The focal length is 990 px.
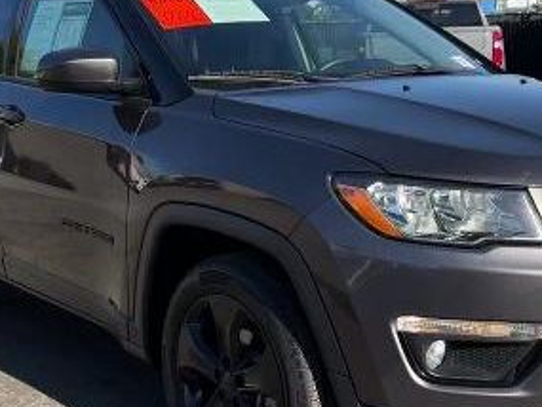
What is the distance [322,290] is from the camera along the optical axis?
2626mm

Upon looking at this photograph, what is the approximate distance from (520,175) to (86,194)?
1.67m

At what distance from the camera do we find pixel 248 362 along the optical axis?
3002 millimetres

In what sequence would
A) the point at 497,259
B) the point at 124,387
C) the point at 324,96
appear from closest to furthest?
the point at 497,259, the point at 324,96, the point at 124,387

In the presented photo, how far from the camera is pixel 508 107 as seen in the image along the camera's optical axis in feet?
10.1

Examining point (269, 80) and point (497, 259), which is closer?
point (497, 259)

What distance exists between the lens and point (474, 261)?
2451 mm

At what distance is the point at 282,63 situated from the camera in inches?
141

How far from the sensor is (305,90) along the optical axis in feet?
10.7

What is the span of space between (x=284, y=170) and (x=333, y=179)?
0.59 feet

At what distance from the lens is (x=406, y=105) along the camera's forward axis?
302 centimetres

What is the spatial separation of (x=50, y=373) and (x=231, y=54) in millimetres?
1769

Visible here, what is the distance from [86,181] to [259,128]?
2.99 feet

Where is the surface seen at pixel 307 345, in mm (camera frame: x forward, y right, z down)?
(2753, 100, 393)

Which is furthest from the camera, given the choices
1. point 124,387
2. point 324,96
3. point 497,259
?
point 124,387

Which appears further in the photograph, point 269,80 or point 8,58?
point 8,58

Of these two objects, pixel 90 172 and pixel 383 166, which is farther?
pixel 90 172

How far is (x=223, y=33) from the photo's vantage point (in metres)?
3.58

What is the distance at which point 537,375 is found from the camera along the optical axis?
249 centimetres

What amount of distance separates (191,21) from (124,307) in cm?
104

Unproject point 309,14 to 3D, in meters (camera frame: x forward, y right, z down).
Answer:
(3.92, 0.15, -0.75)

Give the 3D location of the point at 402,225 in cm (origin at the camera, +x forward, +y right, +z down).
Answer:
(253, 33, 6)

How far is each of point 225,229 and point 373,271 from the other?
1.83 ft
